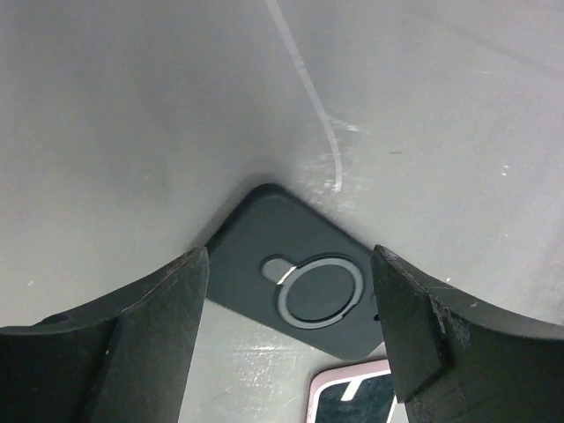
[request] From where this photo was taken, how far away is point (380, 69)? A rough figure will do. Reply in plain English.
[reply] The distance from the camera to point (380, 69) is 0.17 m.
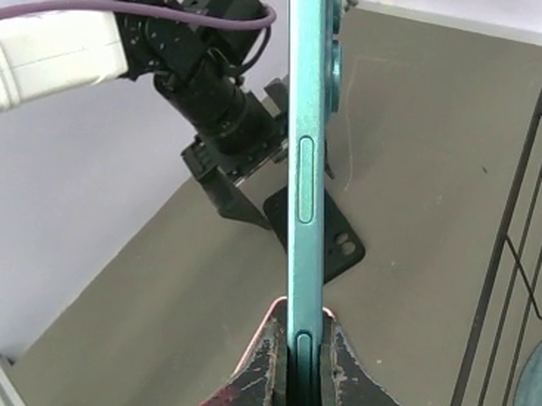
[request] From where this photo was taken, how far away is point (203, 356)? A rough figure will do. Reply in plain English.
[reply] The distance from the camera to point (203, 356) is 0.61 m.
